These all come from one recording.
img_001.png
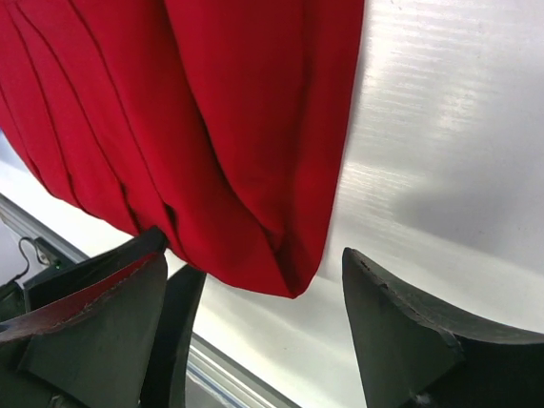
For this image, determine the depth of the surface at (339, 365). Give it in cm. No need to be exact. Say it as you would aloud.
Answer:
twenty-four centimetres
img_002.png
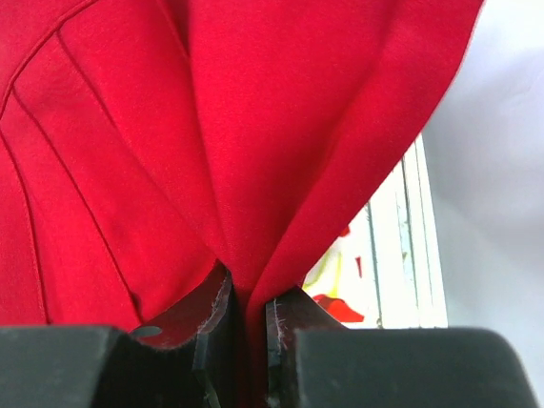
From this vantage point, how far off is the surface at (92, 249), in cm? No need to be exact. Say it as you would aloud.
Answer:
nineteen centimetres
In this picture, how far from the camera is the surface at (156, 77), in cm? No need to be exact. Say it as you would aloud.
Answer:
seventeen centimetres
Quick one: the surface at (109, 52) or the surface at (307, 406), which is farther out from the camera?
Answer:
the surface at (109, 52)
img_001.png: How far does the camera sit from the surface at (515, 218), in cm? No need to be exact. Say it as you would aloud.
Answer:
thirteen centimetres
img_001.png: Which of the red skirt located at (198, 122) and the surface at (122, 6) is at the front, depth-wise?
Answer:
the surface at (122, 6)
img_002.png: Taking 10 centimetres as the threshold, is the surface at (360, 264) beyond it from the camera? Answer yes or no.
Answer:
yes
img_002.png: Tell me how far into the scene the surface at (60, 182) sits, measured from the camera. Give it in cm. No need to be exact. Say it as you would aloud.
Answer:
twenty centimetres
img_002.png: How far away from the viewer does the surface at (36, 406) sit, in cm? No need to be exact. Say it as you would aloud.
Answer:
three centimetres
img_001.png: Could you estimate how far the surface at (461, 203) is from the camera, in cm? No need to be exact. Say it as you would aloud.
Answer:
fourteen centimetres
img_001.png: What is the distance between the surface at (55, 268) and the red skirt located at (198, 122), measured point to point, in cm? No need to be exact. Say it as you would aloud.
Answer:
fifty-three centimetres
